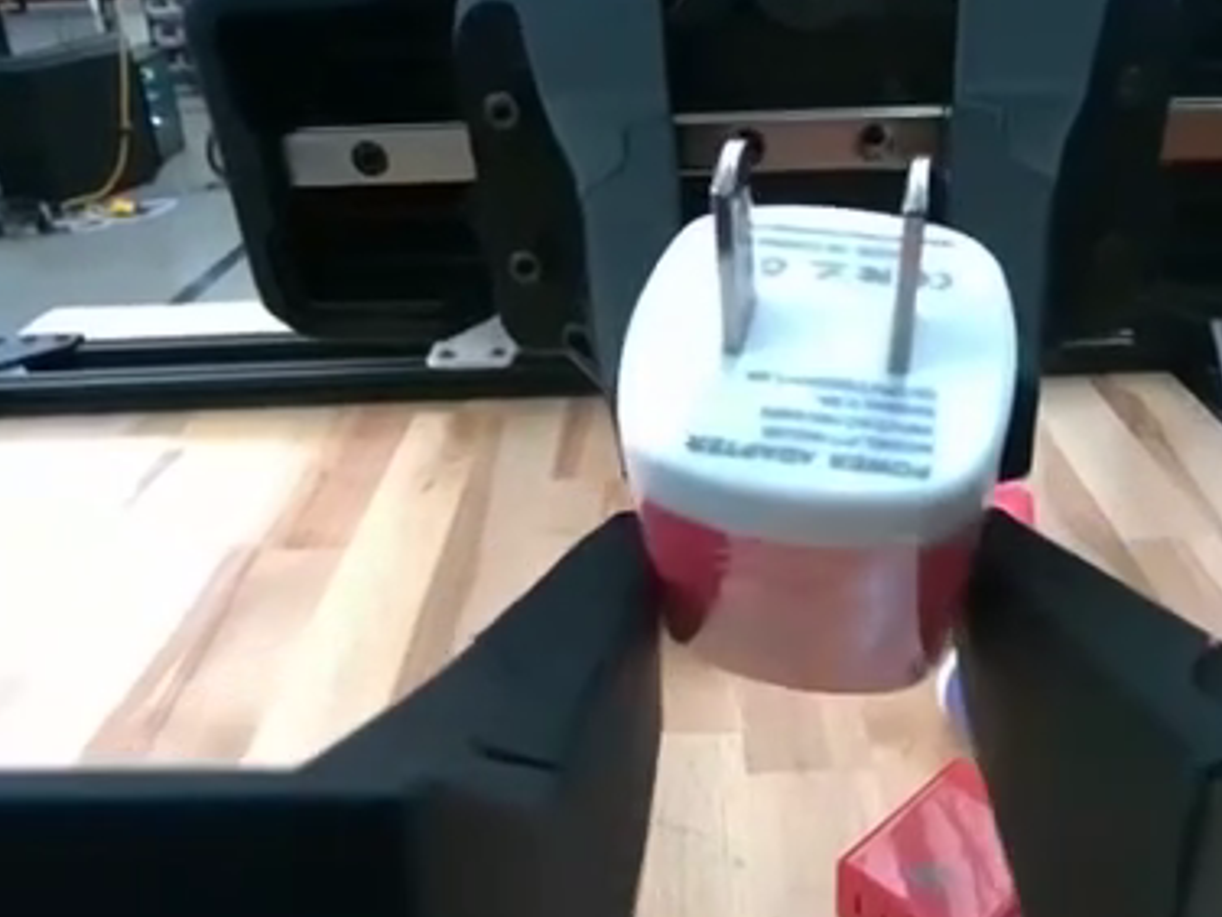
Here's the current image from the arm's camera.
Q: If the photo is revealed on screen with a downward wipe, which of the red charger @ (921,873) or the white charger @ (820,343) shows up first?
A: the white charger
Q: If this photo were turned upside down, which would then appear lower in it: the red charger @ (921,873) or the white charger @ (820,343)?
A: the white charger
